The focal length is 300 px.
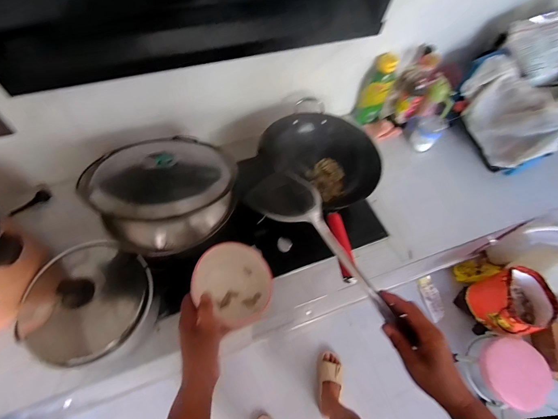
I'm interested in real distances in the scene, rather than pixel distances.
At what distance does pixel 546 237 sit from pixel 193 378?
1660mm

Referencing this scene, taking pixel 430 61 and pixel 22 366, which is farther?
pixel 430 61

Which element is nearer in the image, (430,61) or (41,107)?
(41,107)

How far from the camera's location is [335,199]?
86.5cm

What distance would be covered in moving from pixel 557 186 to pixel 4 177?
1764 mm

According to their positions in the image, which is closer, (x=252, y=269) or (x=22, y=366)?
(x=252, y=269)

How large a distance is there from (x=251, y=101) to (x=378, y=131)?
460 millimetres

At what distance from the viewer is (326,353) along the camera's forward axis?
1338 millimetres

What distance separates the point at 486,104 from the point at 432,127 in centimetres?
15.9

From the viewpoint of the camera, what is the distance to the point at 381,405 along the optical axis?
1.228m

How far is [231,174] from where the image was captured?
2.280 feet

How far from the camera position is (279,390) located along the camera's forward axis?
52.20 inches

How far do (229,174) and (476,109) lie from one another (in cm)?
83.7

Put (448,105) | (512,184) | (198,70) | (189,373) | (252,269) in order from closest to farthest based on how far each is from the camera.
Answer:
(189,373), (252,269), (198,70), (448,105), (512,184)

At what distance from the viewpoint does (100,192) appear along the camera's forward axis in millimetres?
590

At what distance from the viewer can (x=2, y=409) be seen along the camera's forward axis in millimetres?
633

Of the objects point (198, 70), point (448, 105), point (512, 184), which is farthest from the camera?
point (512, 184)

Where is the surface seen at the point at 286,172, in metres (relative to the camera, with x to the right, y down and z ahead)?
(0.013, -0.065, 0.526)

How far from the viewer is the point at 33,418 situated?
1000 mm

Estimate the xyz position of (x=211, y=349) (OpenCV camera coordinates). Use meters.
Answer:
(-0.100, 0.204, 0.423)

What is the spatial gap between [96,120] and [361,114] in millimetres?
851

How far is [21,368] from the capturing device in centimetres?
66.3

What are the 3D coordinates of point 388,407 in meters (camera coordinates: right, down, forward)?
(0.450, 0.814, 1.225)
